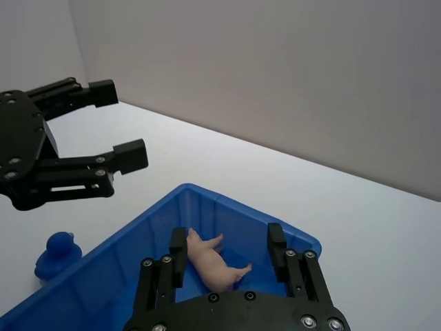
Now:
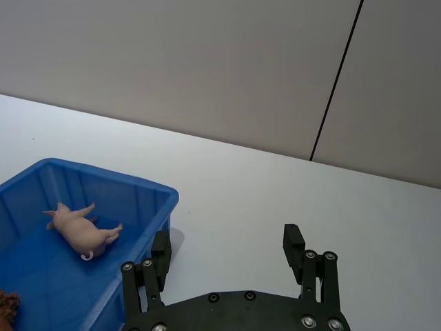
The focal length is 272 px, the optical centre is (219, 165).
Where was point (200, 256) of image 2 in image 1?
hidden
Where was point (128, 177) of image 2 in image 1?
[264, 216]
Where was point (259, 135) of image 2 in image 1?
[402, 172]
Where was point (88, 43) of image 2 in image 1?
[221, 64]
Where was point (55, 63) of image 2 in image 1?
[188, 82]
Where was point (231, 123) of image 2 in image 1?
[366, 154]
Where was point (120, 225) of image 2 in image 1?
[249, 266]
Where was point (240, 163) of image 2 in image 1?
[376, 204]
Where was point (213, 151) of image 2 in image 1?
[341, 185]
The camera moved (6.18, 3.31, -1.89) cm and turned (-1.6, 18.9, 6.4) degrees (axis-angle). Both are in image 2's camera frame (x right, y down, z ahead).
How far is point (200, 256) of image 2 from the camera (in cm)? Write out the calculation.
Same point in image 1: hidden, so can't triangulate
Depth ≈ 32.2 cm
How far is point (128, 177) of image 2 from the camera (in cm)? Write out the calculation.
Same point in image 1: (264, 216)
Lens distortion: small
With the camera's turn undone = (264, 216) rotated by (1.6, -18.9, -6.4) degrees = (179, 208)
Shift in x = 179 − 128 = 51 px
Pixels from centre = 179 − 219 = -40 px
Depth = (focal length × move right − pixels from centre × move ahead) / shift = (272 × 6.18 − (-40) × (-1.89)) / 51 = (1680.96 − 75.6) / 51 = 1605.36 / 51 = 31.5 cm
